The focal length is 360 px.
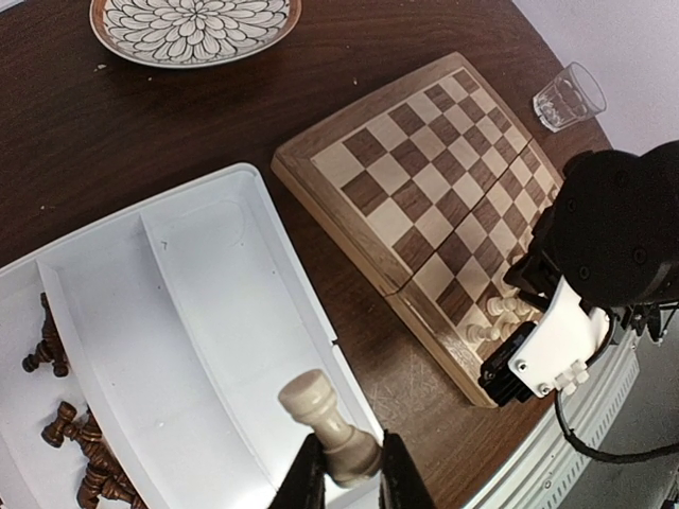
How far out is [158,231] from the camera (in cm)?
23.4

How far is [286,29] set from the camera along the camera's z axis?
275 mm

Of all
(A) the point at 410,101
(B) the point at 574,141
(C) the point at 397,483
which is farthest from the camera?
(B) the point at 574,141

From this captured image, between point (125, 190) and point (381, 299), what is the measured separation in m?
0.222

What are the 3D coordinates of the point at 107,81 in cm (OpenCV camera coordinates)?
(-21.5, -16.4, 24.0)

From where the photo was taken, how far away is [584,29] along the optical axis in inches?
19.94

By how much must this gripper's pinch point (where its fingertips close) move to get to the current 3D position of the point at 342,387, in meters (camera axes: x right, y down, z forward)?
(-0.006, 0.032, 0.145)

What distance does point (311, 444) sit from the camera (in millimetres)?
84

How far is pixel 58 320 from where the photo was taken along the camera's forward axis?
17.3 centimetres

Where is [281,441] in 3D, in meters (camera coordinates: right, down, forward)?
(-0.049, 0.128, 0.234)

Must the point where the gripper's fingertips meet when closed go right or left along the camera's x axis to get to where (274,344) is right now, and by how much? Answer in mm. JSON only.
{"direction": "left", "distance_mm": 55}

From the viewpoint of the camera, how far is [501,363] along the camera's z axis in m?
0.200

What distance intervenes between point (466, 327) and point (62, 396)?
319 mm

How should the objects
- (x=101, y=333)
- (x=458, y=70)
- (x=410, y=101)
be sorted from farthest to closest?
1. (x=458, y=70)
2. (x=410, y=101)
3. (x=101, y=333)

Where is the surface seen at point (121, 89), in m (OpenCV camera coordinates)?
(-0.199, -0.153, 0.243)

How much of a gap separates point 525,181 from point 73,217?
0.433m

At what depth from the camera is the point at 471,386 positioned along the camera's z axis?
284 mm

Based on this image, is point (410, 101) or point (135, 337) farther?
point (410, 101)

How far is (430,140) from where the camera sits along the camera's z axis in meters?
0.317

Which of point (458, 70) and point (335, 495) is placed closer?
point (335, 495)

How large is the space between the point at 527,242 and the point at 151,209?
34.1 cm

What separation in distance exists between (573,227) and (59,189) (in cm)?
32.8

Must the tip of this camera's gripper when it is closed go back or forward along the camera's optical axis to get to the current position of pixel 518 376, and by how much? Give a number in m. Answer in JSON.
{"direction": "forward", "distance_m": 0.098}

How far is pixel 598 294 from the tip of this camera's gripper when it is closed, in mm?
101

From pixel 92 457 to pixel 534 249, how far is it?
321 millimetres

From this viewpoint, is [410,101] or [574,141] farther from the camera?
[574,141]

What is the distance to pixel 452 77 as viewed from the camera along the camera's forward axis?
0.356m
